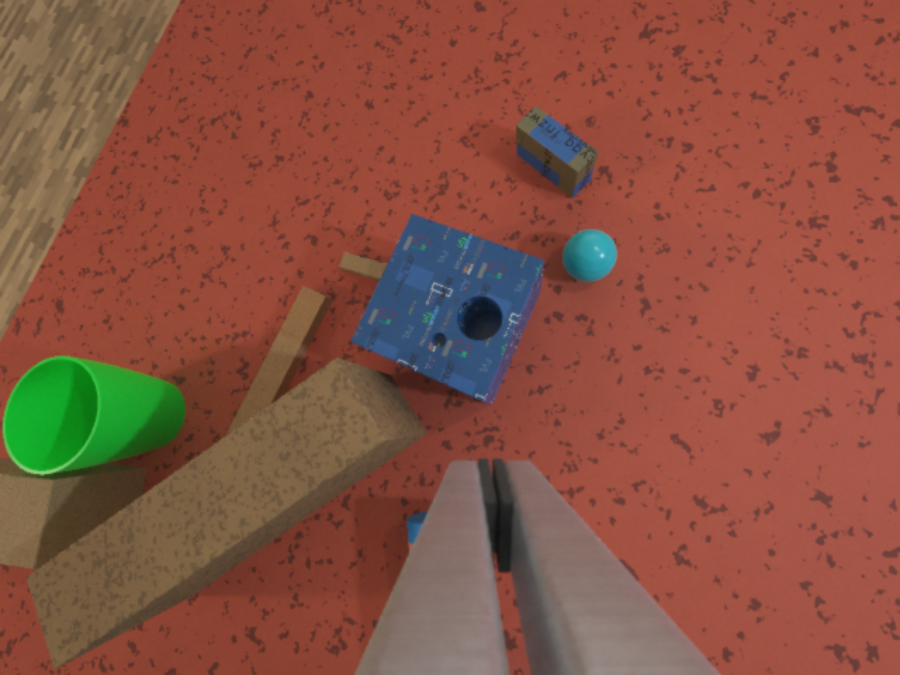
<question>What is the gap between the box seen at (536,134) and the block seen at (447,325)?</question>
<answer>Around 9.2 centimeters.</answer>
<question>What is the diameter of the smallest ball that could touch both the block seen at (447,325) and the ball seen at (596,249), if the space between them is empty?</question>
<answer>Around 2.4 centimeters.</answer>
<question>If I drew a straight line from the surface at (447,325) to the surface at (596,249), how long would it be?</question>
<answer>Around 13.3 centimeters.</answer>
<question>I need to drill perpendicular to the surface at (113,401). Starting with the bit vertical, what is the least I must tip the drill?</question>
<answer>Around 87°.</answer>
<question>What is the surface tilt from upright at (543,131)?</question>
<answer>Around 90°.</answer>
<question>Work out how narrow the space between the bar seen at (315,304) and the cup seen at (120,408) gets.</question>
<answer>Around 5.4 centimeters.</answer>
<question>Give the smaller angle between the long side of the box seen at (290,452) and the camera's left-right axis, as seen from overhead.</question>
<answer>Around 34°.</answer>
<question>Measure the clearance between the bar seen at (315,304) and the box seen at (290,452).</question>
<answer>Around 1.0 centimeters.</answer>
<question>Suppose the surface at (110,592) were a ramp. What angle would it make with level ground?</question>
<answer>Around 0°.</answer>
